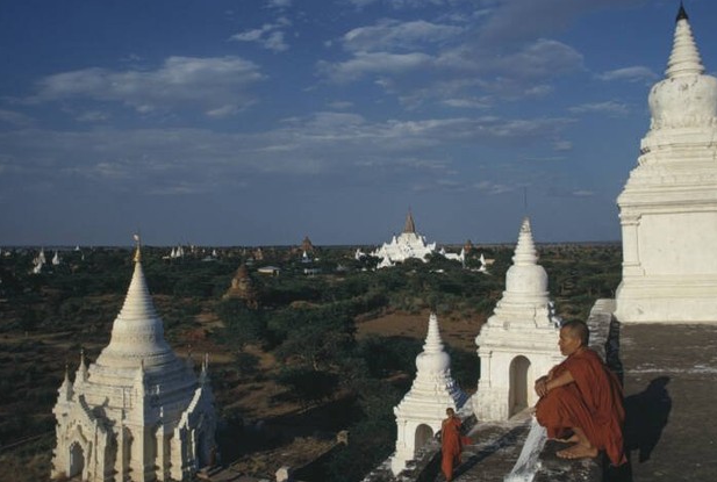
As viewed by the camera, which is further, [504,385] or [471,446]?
[504,385]

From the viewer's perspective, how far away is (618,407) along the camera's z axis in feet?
13.8

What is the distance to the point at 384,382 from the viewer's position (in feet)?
83.7

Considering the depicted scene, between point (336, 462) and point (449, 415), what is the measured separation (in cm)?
1055

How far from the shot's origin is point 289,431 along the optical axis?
877 inches

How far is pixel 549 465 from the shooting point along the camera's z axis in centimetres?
391

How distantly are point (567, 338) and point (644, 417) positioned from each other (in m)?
1.49

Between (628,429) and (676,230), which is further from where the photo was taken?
(676,230)

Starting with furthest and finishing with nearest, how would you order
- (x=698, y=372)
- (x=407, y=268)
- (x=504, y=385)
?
(x=407, y=268) → (x=504, y=385) → (x=698, y=372)

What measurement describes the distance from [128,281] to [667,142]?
60.5 metres

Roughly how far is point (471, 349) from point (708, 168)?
2309 centimetres

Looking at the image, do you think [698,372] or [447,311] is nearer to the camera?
[698,372]

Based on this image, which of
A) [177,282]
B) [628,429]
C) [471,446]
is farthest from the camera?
[177,282]

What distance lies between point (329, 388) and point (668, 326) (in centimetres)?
1765

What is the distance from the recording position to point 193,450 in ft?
56.0

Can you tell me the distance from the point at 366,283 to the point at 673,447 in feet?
181

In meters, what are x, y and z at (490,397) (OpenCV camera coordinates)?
(2.32, 2.76, 11.56)

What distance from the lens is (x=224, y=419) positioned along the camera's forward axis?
21.6 metres

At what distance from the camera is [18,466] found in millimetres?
18211

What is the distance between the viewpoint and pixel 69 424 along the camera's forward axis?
56.2 feet

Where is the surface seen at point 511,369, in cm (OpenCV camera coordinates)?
(278, 235, 1196)

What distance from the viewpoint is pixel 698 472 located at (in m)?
4.31

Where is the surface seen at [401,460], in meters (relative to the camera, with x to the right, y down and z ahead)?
(0.85, 4.41, 13.13)
